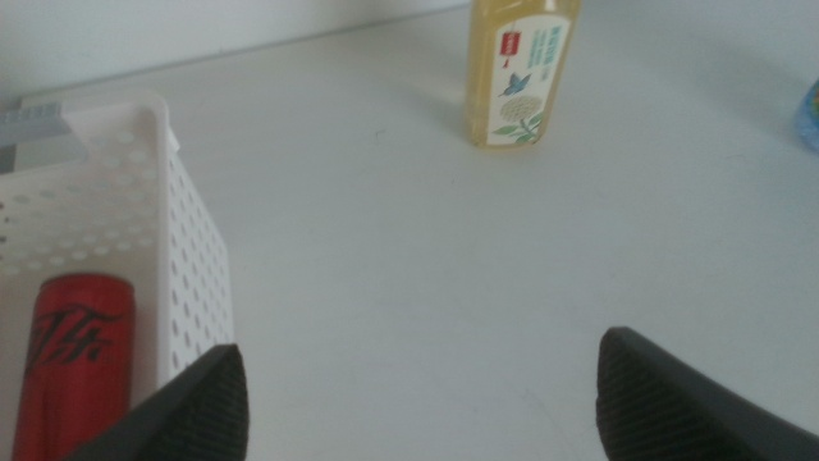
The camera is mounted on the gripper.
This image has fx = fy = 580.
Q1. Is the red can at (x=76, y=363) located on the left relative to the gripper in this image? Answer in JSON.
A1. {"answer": true}

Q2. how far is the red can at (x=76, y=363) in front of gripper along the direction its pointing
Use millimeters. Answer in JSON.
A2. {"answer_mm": 168}

